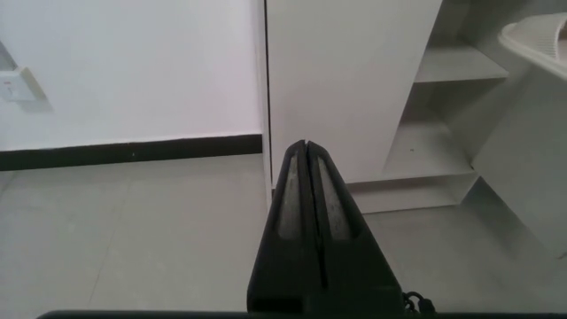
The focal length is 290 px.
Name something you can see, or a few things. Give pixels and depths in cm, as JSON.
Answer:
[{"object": "floor", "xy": [132, 230], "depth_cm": 66.3}]

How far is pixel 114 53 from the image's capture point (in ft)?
2.016

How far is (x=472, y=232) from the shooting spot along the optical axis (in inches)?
26.52

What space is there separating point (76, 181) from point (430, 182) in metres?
0.912

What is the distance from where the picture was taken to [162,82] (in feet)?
2.197

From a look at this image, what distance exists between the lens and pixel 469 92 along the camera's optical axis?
24.28 inches

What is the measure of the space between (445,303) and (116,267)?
67.6 centimetres

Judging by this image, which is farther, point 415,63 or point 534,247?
point 534,247

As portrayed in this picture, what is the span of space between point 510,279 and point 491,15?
1.761 feet

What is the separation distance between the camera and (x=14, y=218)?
682 millimetres

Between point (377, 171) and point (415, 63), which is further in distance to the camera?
point (377, 171)

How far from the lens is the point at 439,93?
2.359 ft

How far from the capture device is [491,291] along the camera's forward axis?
579 mm

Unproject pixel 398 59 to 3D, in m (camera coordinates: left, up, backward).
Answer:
(-0.176, 0.155, -0.429)

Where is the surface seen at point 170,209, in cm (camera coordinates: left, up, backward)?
(26.9, -11.4, -70.3)

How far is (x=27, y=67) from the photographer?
612 millimetres

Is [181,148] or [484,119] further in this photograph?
[181,148]

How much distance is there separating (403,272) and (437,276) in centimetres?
7.1
